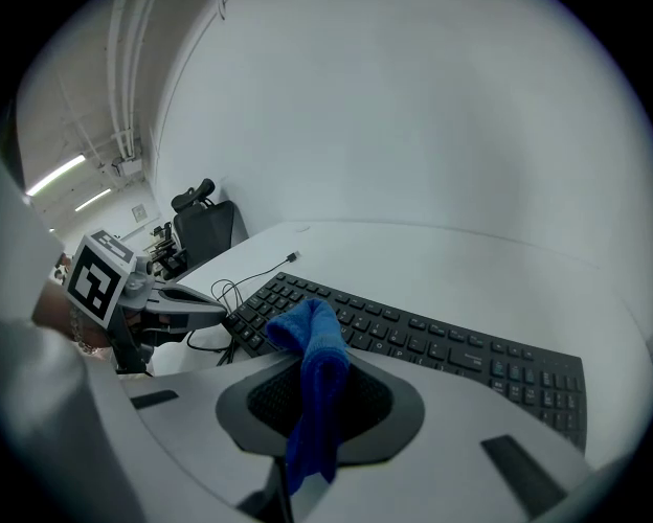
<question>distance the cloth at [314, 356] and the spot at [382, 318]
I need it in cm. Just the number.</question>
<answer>10.6</answer>
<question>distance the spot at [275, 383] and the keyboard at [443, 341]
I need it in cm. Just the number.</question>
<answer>14.7</answer>
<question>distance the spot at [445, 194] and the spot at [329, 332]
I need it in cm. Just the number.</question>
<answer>43.0</answer>
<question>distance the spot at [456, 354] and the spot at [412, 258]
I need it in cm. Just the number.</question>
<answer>20.2</answer>
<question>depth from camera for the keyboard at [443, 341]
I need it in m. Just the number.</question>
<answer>0.119</answer>
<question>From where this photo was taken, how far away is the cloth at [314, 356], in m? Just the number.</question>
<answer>0.076</answer>
